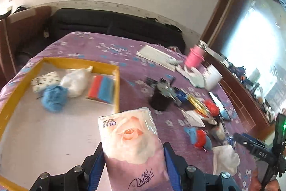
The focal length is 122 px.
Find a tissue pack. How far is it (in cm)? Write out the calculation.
Pixel: (133, 148)
Endpoints: (104, 158), (162, 145)
Apparent span = √((162 - 104)² + (158 - 145)²) = 59 px
Physical span ≈ 5.4 cm
Distance = focal length · physical span / apparent span = 122 · 5.4 / 59 = 11.2 cm
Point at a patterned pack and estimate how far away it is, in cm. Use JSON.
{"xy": [45, 81], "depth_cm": 22.0}
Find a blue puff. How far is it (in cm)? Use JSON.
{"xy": [54, 97], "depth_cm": 19.7}
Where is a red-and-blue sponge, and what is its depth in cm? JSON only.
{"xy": [102, 90], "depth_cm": 26.8}
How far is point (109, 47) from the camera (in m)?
0.493
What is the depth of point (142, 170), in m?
0.098
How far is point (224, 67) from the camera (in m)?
0.960
